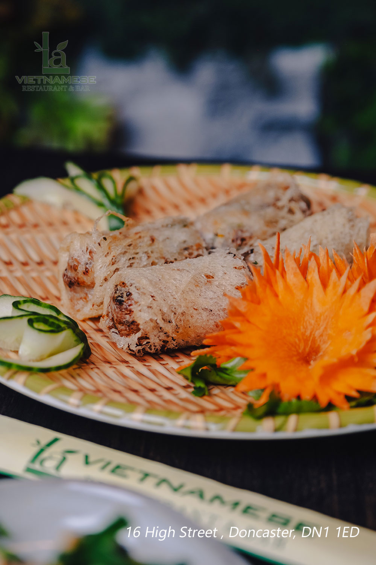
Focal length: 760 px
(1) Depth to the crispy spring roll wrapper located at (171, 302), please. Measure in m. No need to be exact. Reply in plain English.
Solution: It's about 0.34 meters away.
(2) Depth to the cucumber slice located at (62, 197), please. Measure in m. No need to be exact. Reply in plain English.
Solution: It's about 0.45 meters away.
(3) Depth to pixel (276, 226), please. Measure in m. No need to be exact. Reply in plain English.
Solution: It's about 0.40 meters away.
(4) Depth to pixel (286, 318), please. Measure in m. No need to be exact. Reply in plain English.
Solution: It's about 0.32 meters away.
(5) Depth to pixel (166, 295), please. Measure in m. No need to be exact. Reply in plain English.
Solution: It's about 0.34 meters away.
